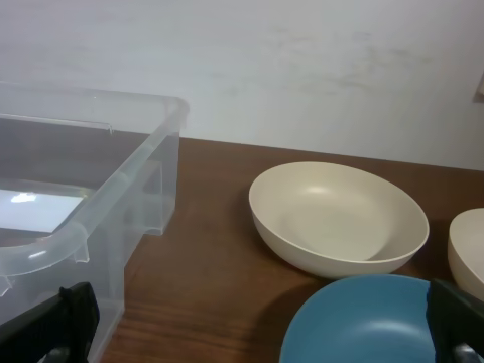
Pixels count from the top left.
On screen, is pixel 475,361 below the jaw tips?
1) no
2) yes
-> 2)
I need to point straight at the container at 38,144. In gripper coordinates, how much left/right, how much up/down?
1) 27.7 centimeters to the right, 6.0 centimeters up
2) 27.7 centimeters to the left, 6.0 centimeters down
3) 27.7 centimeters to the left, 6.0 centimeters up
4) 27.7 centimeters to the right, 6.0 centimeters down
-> 2)
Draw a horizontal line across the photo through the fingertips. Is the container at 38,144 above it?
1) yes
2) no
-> 1)
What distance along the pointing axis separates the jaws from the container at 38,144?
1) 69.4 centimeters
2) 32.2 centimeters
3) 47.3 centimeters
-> 2)
